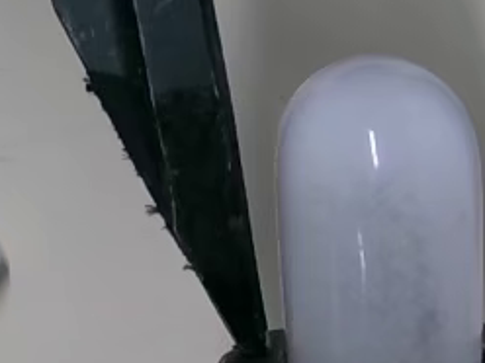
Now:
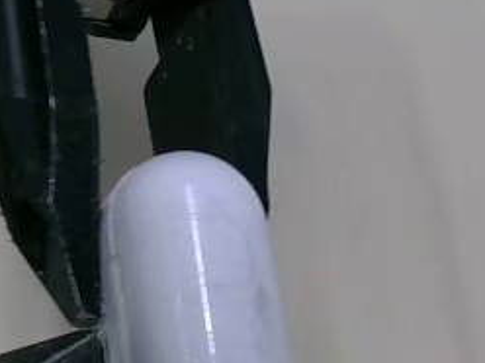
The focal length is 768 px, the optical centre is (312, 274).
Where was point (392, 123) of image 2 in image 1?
out of view
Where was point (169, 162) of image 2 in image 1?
moved
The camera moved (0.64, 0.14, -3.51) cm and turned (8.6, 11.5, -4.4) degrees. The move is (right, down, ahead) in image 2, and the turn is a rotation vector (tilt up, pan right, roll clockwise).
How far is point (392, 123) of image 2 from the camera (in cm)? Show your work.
In image 1: out of view, so can't triangulate
Estimated depth ≈ 27.4 cm
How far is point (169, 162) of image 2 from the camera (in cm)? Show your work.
In image 1: it moved, so can't triangulate
Estimated depth ≈ 10.7 cm
